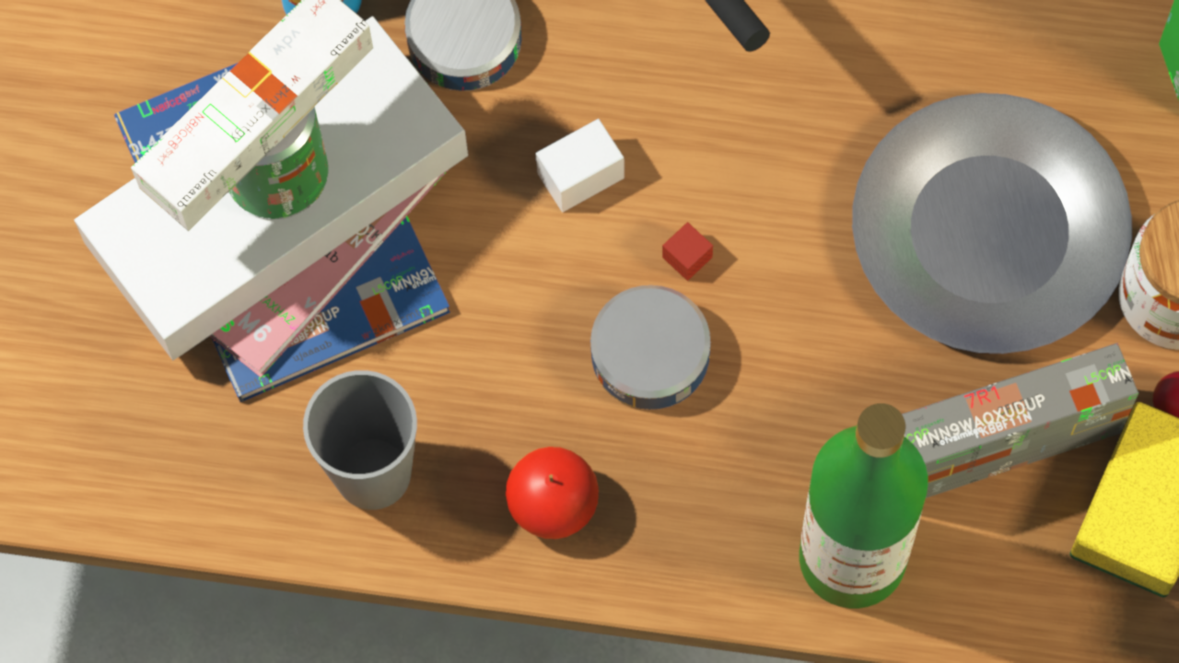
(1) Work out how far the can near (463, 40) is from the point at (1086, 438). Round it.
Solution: 54 cm.
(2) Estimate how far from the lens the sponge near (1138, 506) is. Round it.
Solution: 233 cm.
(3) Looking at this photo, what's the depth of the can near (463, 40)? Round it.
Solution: 246 cm.
